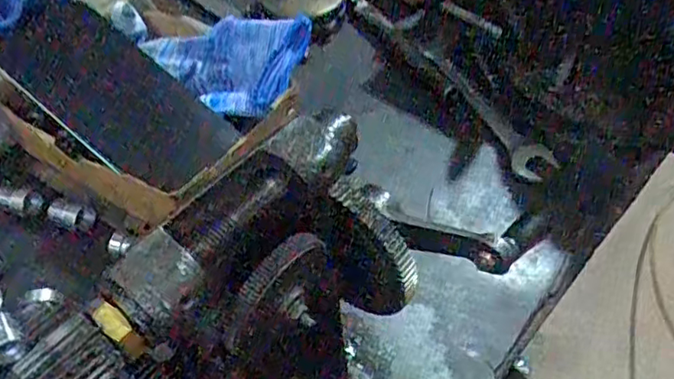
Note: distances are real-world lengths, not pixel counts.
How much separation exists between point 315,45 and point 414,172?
157 mm

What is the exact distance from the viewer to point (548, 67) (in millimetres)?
327

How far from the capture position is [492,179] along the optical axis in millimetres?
432

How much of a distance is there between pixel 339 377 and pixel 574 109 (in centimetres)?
22.4

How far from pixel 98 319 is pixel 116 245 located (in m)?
0.209

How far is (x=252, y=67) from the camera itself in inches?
16.24

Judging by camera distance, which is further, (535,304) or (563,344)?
(563,344)

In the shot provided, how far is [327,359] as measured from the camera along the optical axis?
32.8 centimetres

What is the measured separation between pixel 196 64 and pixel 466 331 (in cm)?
25.9

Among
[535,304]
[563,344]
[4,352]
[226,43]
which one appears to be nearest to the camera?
[4,352]

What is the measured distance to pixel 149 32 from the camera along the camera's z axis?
1.477 ft

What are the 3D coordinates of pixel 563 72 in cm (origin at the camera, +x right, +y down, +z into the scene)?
(12.7, -6.6, 33.8)

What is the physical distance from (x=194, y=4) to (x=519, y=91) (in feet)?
1.035

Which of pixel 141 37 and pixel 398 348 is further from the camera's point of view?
pixel 141 37

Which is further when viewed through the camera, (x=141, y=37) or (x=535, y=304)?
(x=141, y=37)

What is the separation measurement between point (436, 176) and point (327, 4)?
0.595ft

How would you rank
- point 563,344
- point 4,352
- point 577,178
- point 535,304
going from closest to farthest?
1. point 4,352
2. point 535,304
3. point 577,178
4. point 563,344

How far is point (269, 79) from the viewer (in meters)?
0.405

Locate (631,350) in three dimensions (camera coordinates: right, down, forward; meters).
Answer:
(0.472, 0.258, 0.963)

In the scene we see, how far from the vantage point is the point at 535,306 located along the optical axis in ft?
1.235

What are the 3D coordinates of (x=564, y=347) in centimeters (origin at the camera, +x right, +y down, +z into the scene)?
(38.5, 26.8, 101.9)

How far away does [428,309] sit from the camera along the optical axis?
362 mm

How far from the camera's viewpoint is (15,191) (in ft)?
1.275
